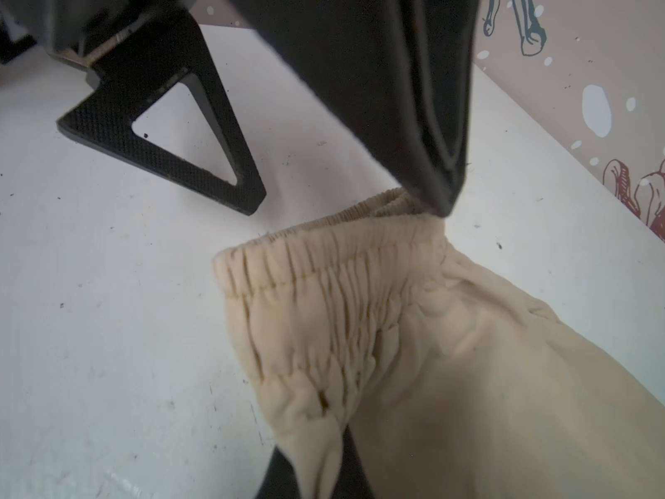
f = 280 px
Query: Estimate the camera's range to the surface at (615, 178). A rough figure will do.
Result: 15 inches
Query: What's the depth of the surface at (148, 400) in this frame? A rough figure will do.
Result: 5 inches
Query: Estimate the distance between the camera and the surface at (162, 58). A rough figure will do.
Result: 4 inches
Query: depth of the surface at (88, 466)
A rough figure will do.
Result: 4 inches
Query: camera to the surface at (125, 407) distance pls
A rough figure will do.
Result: 5 inches
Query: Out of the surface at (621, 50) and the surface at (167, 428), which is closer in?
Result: The surface at (167, 428)
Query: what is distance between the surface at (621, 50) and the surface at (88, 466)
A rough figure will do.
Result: 24 inches
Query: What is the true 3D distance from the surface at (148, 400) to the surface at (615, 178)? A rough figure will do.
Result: 22 inches
